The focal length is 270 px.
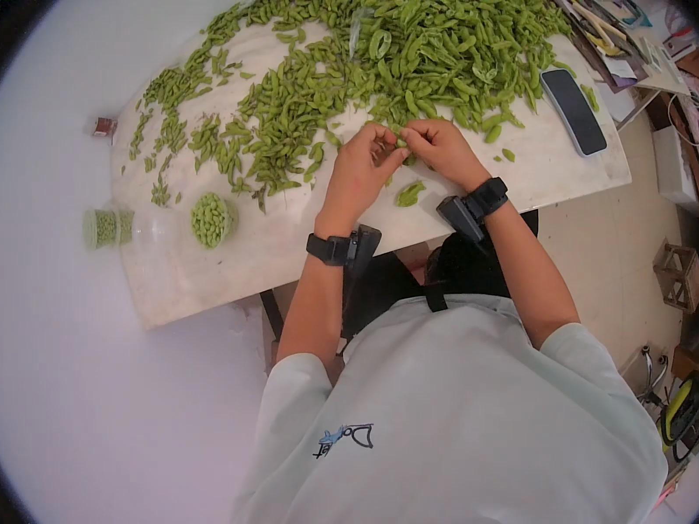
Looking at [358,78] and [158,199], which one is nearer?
[358,78]

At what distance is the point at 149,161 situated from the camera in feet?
1.652

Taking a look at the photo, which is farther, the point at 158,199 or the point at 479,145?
the point at 158,199

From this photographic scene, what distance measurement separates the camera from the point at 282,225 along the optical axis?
429 millimetres

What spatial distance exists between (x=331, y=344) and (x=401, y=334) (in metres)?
0.102

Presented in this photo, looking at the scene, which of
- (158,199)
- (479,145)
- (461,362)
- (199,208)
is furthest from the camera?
(158,199)

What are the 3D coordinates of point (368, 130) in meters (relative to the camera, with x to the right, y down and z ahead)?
(0.021, -0.160, 0.299)

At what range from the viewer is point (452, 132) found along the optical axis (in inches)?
11.14

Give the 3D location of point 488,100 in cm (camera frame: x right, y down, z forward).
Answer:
(20.1, -24.4, 30.8)

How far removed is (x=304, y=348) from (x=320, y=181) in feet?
0.806

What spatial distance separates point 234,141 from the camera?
425 millimetres

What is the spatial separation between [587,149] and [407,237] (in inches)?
13.75

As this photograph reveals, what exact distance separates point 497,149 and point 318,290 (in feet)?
1.073

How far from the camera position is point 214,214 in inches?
15.71

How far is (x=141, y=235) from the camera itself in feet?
1.732

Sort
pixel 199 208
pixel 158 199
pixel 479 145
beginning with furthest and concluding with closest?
1. pixel 158 199
2. pixel 199 208
3. pixel 479 145

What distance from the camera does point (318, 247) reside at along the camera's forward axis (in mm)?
327

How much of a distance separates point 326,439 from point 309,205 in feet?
1.071

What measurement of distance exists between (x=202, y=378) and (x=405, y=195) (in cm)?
77.7

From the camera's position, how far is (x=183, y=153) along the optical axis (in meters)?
0.466

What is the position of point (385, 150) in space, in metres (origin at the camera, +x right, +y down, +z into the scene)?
(0.047, -0.154, 0.345)

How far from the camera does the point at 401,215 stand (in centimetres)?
37.7

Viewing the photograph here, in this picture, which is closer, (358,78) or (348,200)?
(348,200)
